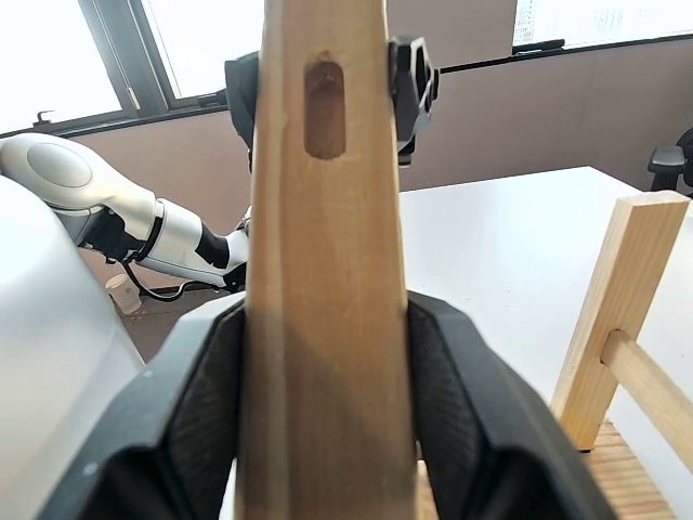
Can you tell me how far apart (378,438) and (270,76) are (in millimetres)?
103

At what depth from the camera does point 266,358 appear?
0.258ft

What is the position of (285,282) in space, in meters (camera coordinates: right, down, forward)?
(-0.014, 0.001, 0.084)

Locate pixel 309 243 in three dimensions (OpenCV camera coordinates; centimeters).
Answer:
(-0.8, -0.9, 8.7)

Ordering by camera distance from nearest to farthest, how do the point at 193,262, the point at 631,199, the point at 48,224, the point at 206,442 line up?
the point at 206,442, the point at 631,199, the point at 48,224, the point at 193,262

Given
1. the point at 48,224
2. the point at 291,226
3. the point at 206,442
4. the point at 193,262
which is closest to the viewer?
the point at 206,442

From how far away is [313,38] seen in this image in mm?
99

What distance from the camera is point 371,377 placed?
7.6 cm

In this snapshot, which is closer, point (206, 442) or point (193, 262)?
point (206, 442)

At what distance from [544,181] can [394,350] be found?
89.5 centimetres

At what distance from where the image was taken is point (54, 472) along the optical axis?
220 millimetres

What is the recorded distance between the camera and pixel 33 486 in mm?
207

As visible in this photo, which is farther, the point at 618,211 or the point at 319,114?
the point at 618,211

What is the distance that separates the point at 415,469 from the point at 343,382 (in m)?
0.025

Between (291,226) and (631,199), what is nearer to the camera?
(291,226)

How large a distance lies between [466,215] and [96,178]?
0.650 meters

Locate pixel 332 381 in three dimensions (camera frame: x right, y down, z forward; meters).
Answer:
(-0.002, 0.024, 0.076)

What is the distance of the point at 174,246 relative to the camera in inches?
14.32

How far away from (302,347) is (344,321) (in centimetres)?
1.2

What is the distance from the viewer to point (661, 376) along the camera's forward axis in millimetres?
201

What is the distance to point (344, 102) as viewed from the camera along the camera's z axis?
0.317ft

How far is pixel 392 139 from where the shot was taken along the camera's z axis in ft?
0.312
